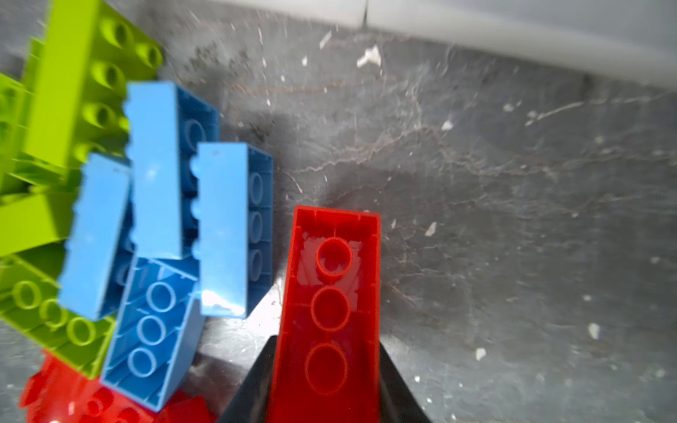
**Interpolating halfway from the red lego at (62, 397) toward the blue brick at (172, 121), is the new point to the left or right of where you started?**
Right.

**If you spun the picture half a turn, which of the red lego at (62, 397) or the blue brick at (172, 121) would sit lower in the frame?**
The blue brick.

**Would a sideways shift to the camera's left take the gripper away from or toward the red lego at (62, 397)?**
Toward.

